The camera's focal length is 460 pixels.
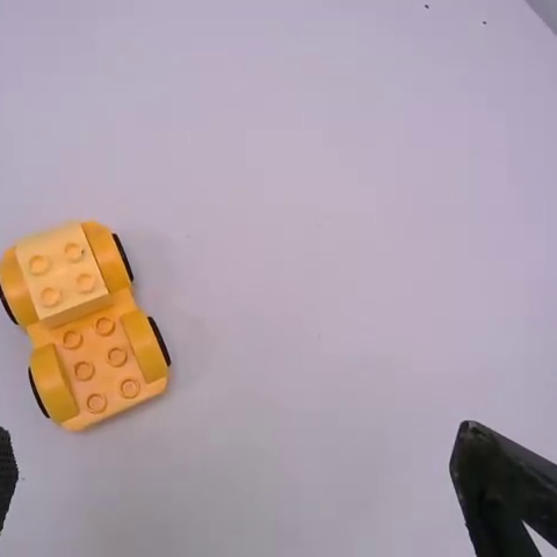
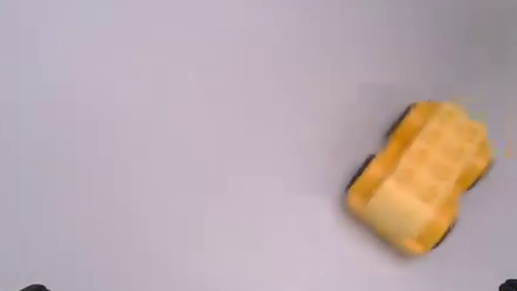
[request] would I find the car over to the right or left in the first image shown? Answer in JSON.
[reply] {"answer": "left"}
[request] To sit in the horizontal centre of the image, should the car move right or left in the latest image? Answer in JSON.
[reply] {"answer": "left"}
